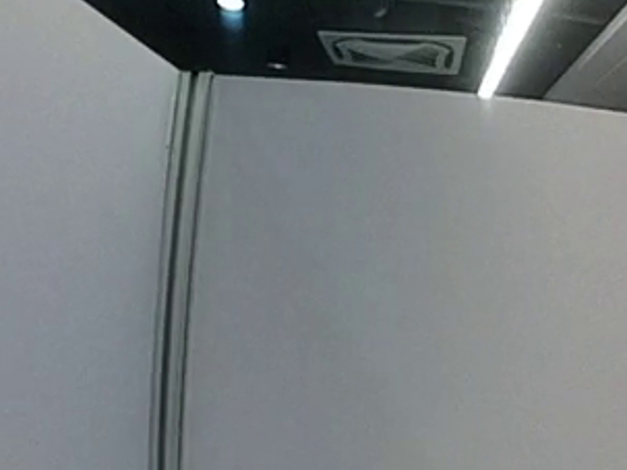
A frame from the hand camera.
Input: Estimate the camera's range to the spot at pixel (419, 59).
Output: 456.1 centimetres
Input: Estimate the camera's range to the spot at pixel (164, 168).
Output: 70.3 centimetres
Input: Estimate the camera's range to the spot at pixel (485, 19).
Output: 406.5 centimetres
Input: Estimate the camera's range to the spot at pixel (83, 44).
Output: 52.8 centimetres
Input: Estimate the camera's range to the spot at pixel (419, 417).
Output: 68.7 centimetres
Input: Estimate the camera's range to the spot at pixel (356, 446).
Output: 69.5 centimetres
